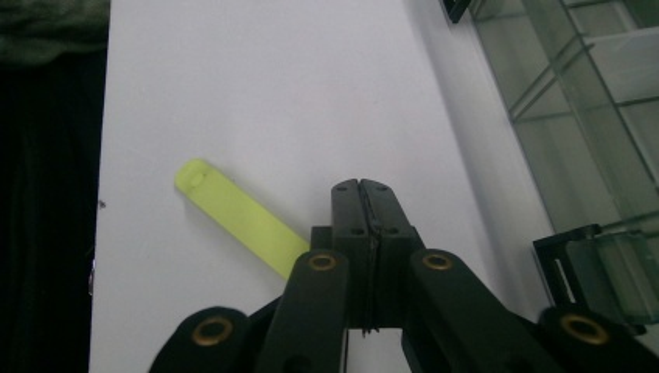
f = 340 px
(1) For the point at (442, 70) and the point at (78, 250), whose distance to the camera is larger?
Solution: the point at (78, 250)
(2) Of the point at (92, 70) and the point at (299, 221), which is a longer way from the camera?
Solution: the point at (92, 70)
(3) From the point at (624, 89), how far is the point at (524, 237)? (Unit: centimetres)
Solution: 6.0 cm
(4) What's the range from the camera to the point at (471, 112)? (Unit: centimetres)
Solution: 12.9 cm
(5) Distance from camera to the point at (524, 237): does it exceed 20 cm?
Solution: no
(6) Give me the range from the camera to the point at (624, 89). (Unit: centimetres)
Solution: 11.3 cm
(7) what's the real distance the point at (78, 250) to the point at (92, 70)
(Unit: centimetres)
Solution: 13.9 cm
